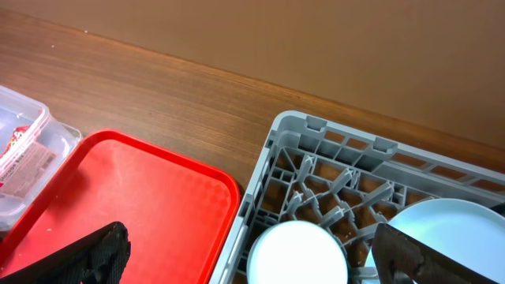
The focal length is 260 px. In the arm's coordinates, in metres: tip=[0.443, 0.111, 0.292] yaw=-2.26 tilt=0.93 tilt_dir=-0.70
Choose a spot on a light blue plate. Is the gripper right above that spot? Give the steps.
Light blue plate: pixel (442, 229)
Spot straight below the gripper: (247, 265)
Gap right in the picture ~ 0.215 m
Gap up in the picture ~ 0.036 m
Picture right, in the arm's axes = (cos(yaw), sin(yaw)) = (cos(-2.26), sin(-2.26)) = (-0.636, -0.772)
Picture up, in the arm's axes = (-sin(yaw), cos(yaw)) = (0.772, -0.636)
Move = gap right * picture right + gap up * picture up = 0.215 * (-0.636, -0.772) + 0.036 * (0.772, -0.636) = (-0.109, -0.189) m
Target = tip + move = (0.443, 0.111) + (-0.109, -0.189) = (0.334, -0.078) m
Length of the move = sqrt((-0.109)**2 + (-0.189)**2) = 0.218 m
Lined up (within 0.02 m)? 0.218 >= 0.02, so no
